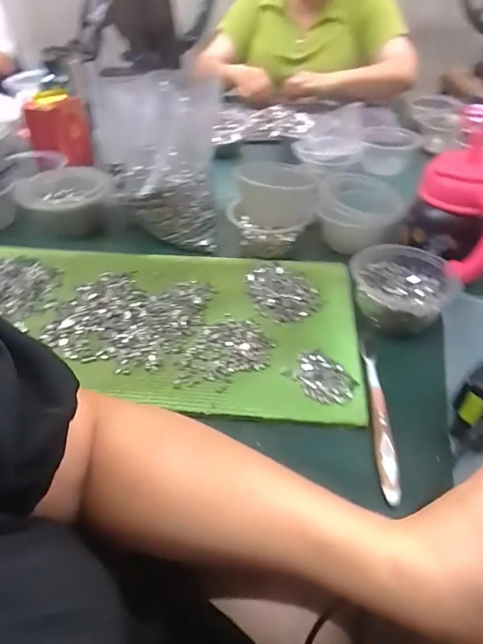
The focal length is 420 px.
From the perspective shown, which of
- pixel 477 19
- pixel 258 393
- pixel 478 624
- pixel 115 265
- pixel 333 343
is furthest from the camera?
pixel 477 19

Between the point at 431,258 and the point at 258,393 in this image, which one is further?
the point at 431,258

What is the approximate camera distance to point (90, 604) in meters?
0.19

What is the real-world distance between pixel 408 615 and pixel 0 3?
7.182 feet

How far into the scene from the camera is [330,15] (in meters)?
1.26

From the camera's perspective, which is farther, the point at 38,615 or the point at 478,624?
the point at 478,624

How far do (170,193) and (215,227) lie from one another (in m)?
0.09

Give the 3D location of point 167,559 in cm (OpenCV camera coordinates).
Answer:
(-4.3, 13.9, 24.6)

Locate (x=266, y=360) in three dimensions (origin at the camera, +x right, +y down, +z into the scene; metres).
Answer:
(0.026, 0.040, 0.441)

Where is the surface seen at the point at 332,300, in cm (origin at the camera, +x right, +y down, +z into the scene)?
(11.1, -2.6, 51.2)

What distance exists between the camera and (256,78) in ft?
3.80

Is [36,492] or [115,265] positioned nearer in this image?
[36,492]

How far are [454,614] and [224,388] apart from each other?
0.26 metres

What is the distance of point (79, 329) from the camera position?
0.48 m

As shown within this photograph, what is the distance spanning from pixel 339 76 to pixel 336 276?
84.8 centimetres

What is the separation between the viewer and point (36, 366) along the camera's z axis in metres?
0.24

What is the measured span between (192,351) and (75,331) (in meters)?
0.14

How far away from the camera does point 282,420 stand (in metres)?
0.39

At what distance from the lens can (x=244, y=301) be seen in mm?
519

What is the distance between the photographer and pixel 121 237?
25.99 inches

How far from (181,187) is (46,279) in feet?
0.71

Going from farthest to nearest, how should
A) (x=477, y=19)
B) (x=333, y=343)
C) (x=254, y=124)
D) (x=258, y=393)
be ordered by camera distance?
1. (x=477, y=19)
2. (x=254, y=124)
3. (x=333, y=343)
4. (x=258, y=393)

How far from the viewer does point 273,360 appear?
0.44m
